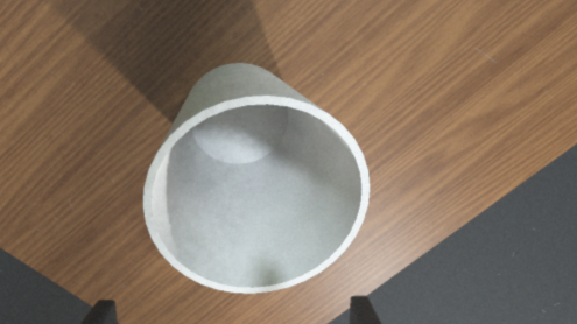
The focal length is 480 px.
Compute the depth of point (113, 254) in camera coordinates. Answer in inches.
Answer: 11.6 in
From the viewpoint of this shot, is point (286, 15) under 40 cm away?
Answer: yes
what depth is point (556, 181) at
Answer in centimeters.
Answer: 33.3 cm
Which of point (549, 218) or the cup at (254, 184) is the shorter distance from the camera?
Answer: the cup at (254, 184)
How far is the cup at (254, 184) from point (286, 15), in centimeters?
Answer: 9.1 cm
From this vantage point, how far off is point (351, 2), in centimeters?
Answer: 25.4 cm
